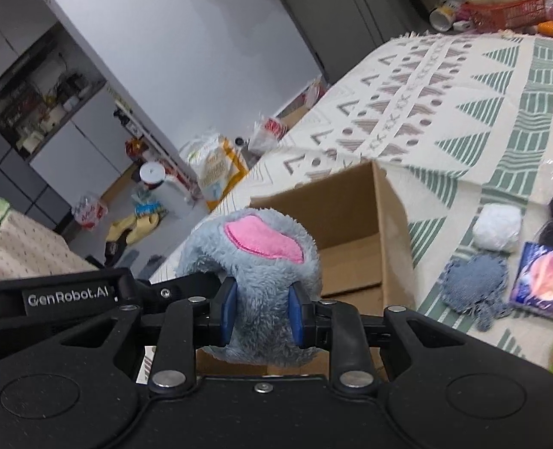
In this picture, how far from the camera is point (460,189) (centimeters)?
30.5

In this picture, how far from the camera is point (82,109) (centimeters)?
200.8

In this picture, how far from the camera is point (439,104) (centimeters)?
42.1

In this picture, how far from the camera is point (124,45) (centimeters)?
107.4

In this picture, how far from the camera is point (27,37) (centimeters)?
158.9

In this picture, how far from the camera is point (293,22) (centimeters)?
147.4

